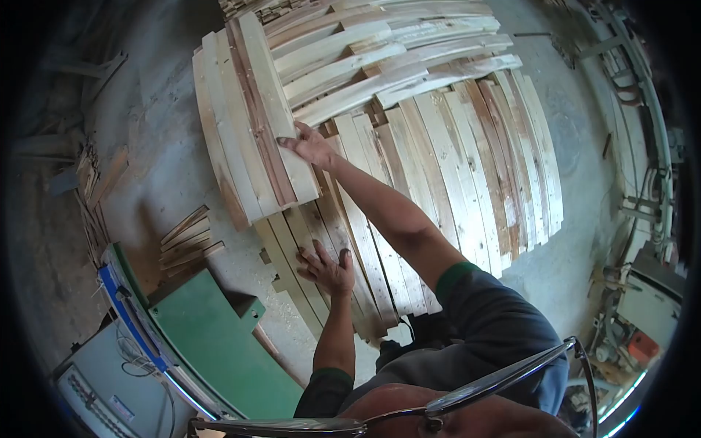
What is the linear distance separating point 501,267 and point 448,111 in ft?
1.74

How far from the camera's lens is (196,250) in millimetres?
1331

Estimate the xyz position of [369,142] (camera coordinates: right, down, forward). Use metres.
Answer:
(0.049, -0.198, 0.562)

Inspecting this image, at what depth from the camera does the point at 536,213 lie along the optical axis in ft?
1.94

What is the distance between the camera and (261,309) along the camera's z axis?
1.33m

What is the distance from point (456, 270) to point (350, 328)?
332 mm

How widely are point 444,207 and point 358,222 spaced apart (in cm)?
24.3

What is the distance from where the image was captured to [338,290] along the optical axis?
1.935 ft

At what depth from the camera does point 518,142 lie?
549mm

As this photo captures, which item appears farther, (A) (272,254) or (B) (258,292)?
(B) (258,292)

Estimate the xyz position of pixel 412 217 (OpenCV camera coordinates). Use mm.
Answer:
(103, -2, 362)

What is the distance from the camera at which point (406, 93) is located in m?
0.53

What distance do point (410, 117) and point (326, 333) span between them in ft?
1.90

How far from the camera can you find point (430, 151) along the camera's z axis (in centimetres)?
56.0

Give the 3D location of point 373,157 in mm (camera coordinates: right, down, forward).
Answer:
(59, -161, 570)

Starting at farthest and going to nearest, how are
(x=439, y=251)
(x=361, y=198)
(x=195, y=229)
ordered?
(x=195, y=229), (x=361, y=198), (x=439, y=251)

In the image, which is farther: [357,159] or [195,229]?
[195,229]

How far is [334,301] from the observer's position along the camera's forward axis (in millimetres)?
582

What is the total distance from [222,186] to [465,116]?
0.70 m

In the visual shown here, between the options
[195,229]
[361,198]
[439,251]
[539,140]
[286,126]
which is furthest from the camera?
[195,229]

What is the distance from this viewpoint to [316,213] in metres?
0.60

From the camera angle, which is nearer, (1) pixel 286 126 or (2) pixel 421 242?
(2) pixel 421 242

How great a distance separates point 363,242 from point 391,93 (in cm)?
41.8
